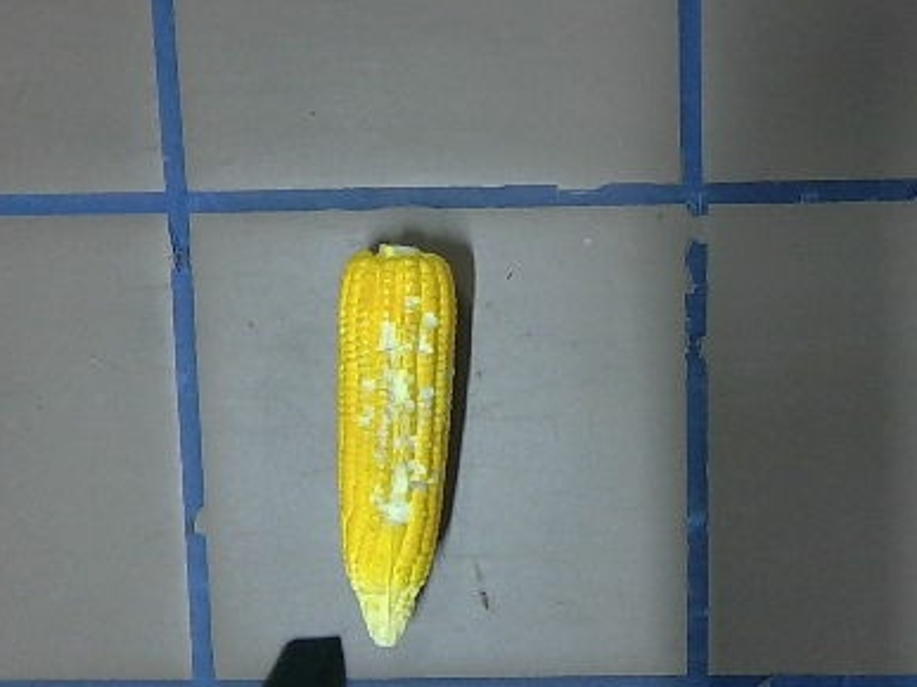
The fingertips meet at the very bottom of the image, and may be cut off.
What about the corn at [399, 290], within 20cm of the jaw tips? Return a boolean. False
